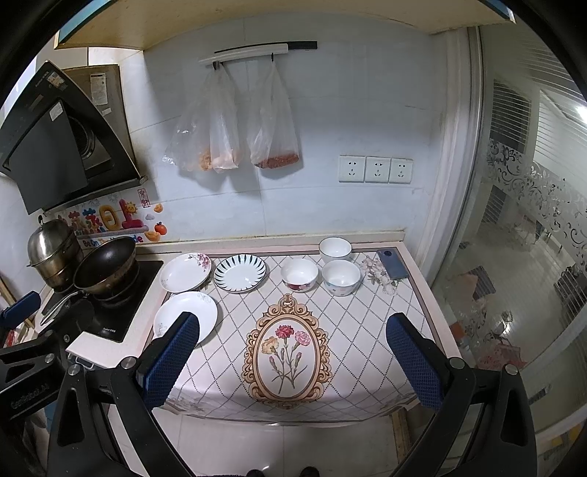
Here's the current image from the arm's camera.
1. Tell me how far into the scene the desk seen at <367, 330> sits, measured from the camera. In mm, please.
roughly 554 mm
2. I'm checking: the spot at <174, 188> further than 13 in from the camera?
yes
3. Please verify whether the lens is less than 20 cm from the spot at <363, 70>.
no
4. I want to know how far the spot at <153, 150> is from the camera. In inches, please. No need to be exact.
roughly 24 in
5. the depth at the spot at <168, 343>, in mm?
roughly 85 mm
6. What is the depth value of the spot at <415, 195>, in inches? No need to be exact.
roughly 29 in
